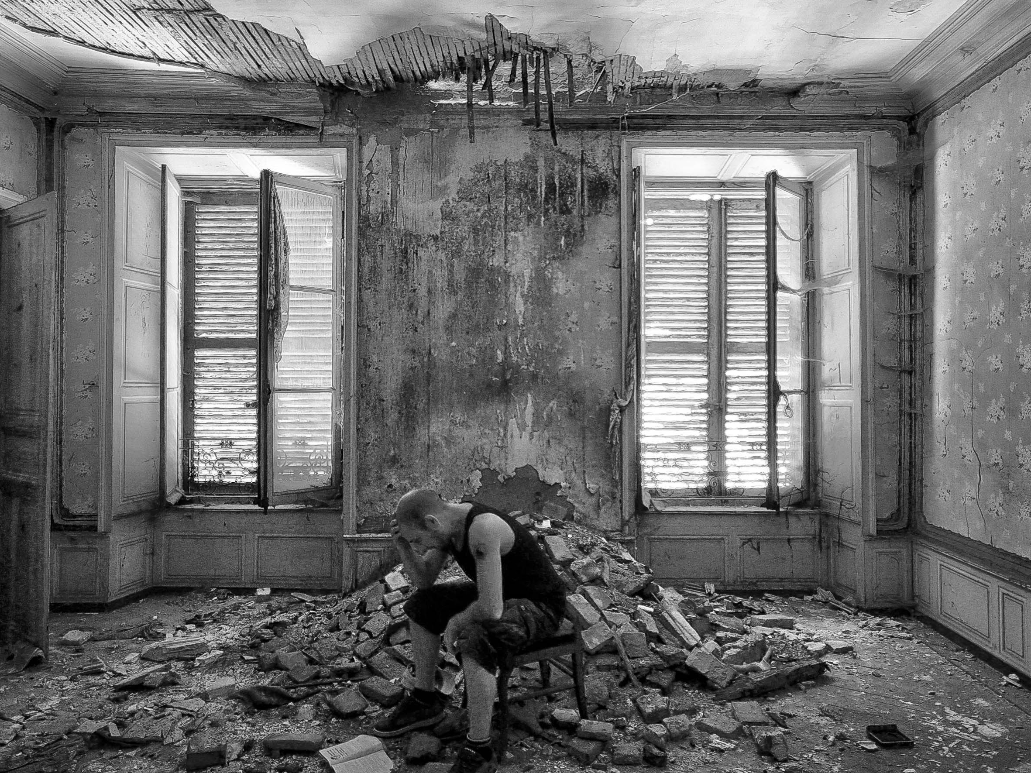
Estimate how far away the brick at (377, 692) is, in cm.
337.1
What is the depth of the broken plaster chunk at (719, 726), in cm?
317.4
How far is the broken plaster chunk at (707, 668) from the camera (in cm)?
358.4
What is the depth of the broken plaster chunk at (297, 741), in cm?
298.6
